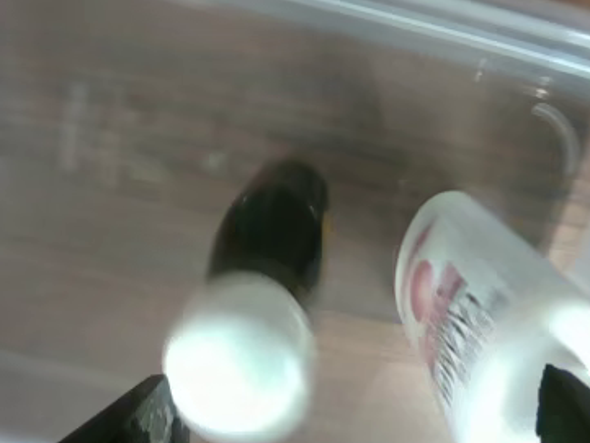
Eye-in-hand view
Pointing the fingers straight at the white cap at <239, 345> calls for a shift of 19 millimeters left and 2 millimeters up.
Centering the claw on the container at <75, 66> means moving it 101 millimeters left and 37 millimeters up.
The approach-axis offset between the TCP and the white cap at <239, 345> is 14 millimeters.
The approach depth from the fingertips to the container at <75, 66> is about 137 millimeters.
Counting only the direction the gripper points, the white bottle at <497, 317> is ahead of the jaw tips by 35 millimeters.
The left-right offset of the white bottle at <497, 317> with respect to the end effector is 39 millimeters right.
